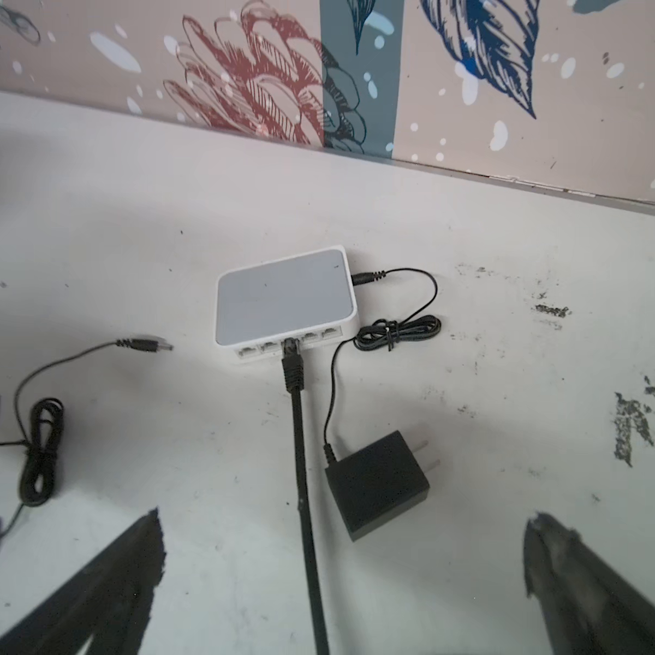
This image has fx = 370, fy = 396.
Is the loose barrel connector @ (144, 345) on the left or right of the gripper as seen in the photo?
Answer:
left
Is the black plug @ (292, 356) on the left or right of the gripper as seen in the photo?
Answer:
left
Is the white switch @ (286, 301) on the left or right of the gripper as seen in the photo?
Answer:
left
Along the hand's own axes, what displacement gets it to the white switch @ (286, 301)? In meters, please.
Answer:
left 0.040, down 0.021, forward 0.184
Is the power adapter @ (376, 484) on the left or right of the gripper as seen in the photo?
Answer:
right
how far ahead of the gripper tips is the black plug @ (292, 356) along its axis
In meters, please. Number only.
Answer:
0.154
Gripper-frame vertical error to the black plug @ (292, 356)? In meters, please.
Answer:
down 0.045
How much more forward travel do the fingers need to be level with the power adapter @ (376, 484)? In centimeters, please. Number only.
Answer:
8.0
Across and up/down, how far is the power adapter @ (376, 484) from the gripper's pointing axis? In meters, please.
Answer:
right 0.018, down 0.076
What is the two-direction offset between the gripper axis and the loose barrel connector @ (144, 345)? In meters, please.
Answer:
left 0.145, down 0.048
